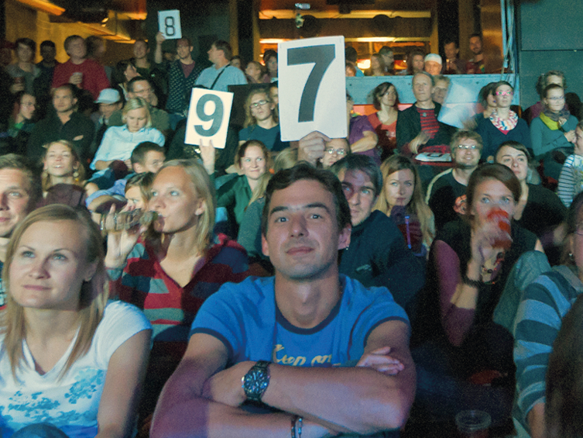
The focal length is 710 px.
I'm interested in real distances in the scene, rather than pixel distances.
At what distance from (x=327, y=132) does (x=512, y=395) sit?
1.65m

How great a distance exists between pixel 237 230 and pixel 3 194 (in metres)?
2.06

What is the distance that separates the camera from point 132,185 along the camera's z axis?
3852mm

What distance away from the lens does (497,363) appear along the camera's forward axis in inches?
115

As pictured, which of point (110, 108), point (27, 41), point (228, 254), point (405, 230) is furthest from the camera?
point (27, 41)

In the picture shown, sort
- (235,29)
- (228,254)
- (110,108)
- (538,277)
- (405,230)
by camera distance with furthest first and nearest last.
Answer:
1. (235,29)
2. (110,108)
3. (405,230)
4. (228,254)
5. (538,277)

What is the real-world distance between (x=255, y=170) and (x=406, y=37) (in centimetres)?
1128

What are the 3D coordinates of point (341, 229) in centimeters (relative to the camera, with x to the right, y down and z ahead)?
(17, 3, 236)

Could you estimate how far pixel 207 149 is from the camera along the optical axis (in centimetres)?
486

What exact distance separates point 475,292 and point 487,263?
134 mm

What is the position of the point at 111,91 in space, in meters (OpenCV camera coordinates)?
(-1.81, -1.34, 7.77)

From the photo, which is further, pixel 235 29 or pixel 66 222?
pixel 235 29

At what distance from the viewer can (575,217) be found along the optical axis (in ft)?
7.01

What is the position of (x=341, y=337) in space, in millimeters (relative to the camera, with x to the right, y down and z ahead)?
(155, 345, 2141)

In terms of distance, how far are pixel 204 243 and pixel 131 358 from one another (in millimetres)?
1032

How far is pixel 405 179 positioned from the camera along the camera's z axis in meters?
3.92

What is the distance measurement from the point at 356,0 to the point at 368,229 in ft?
40.8

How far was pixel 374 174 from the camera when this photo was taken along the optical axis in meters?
3.50

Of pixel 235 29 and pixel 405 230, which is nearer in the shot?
pixel 405 230

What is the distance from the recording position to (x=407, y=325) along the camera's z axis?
2.14 metres

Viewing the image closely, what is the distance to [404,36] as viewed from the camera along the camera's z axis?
15211 mm

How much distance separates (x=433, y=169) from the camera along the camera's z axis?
19.0ft

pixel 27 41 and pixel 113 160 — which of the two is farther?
pixel 27 41
